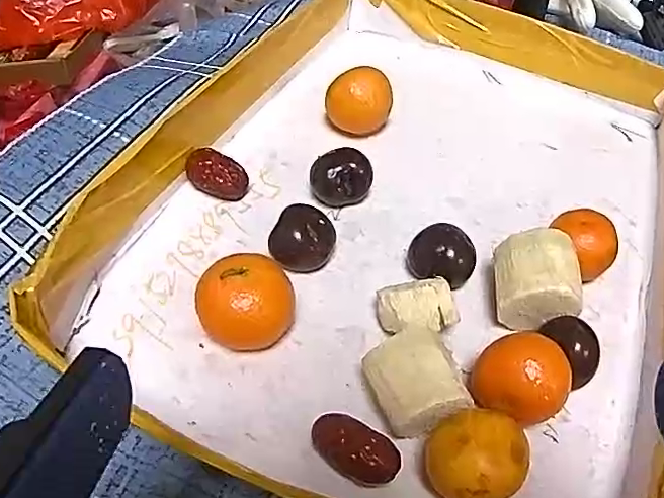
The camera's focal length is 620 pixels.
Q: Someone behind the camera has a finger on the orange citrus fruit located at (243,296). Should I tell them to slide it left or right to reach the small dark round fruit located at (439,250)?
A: right
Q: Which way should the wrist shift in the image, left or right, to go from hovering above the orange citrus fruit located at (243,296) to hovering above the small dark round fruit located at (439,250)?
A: right
